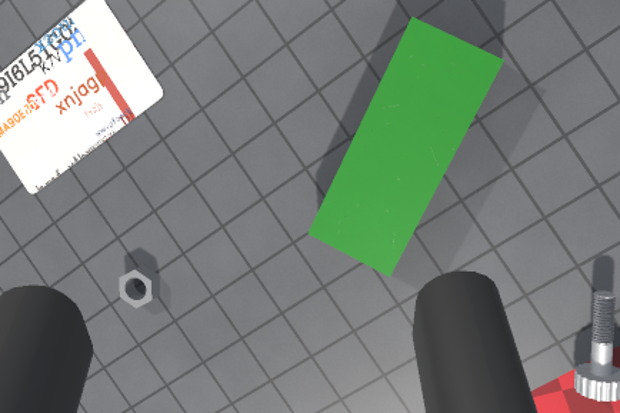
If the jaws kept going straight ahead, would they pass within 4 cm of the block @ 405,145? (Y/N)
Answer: N
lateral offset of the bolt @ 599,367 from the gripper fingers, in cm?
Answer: About 12.3 cm to the right.
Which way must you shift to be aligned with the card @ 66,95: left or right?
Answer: Left!
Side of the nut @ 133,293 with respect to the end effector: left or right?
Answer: For the nut @ 133,293, it's left.
